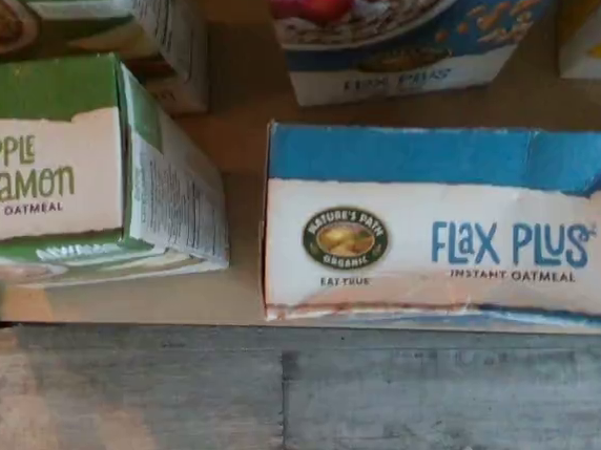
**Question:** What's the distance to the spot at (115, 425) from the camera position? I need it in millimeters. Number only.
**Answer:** 490

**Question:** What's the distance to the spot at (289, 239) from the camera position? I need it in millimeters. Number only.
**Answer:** 211

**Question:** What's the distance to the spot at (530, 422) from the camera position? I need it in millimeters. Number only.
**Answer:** 467

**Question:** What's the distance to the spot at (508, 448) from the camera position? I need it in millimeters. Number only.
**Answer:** 466

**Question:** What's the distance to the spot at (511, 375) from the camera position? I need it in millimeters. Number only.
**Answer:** 470

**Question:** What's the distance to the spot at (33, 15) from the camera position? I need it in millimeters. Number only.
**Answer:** 273

